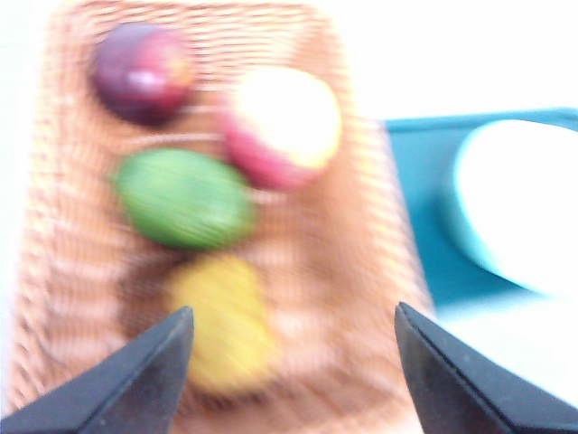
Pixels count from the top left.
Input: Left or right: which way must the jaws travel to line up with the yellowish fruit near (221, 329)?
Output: I'm going with left.
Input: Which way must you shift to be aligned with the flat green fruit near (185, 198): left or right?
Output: That's left.
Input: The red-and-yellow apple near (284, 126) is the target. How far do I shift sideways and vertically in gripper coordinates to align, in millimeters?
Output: Move 7 millimeters left and 38 millimeters up.
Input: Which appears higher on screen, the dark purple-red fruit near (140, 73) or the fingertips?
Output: The dark purple-red fruit near (140, 73) is higher in the picture.
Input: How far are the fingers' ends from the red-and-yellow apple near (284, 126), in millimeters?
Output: I'd put it at 138 millimeters.
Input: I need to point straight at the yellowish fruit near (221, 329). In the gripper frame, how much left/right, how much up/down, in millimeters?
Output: Go 39 millimeters left and 56 millimeters down.
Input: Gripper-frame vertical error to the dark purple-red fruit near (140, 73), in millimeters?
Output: It's 65 millimeters up in the gripper's frame.
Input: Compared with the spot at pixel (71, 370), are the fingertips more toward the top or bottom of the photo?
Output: The fingertips are nearer the top of the photo than the spot at pixel (71, 370).
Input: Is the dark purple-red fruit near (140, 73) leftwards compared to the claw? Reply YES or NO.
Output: YES.
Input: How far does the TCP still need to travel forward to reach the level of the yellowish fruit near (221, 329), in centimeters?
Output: 7.1 centimeters forward.
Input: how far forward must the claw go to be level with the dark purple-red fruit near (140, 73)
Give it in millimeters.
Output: Roughly 151 millimeters.
